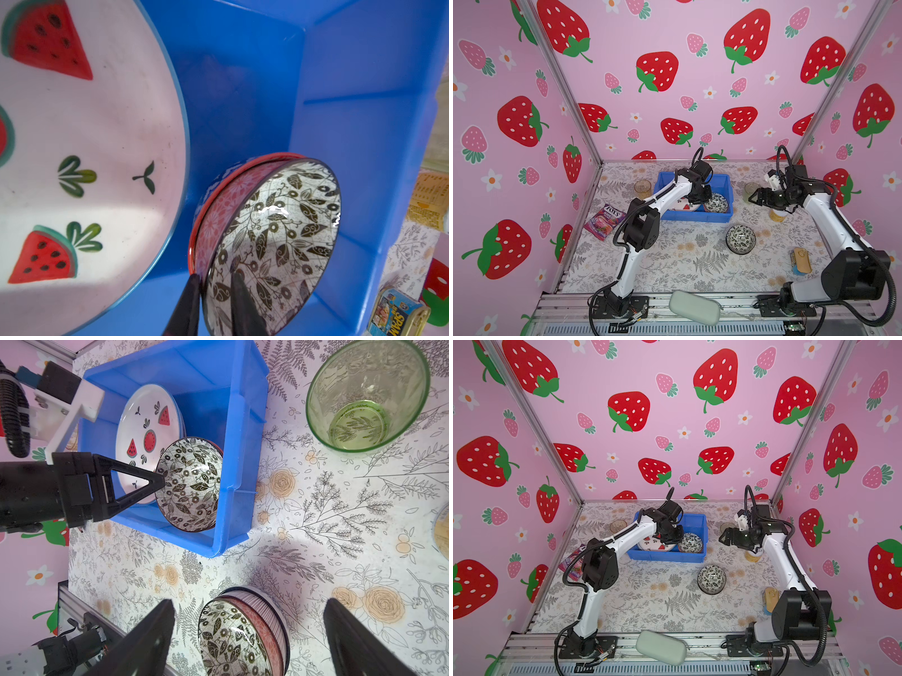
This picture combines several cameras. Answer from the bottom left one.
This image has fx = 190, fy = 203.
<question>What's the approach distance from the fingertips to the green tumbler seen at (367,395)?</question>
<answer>186 mm</answer>
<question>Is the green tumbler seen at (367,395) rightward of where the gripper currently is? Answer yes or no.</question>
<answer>Yes</answer>
